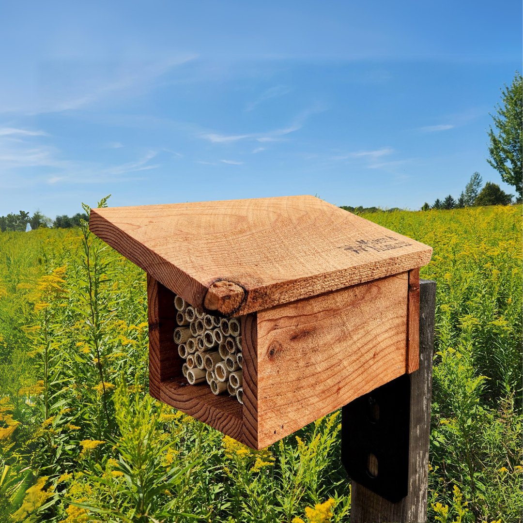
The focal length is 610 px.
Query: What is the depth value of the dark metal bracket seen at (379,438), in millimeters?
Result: 652 mm
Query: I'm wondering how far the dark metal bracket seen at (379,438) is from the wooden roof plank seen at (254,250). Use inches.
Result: 11.1 in
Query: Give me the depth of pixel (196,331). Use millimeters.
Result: 560 mm
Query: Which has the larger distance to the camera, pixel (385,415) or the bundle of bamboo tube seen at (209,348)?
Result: pixel (385,415)
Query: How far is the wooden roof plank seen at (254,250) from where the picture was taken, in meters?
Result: 0.504 m
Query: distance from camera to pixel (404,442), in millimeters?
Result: 631 mm
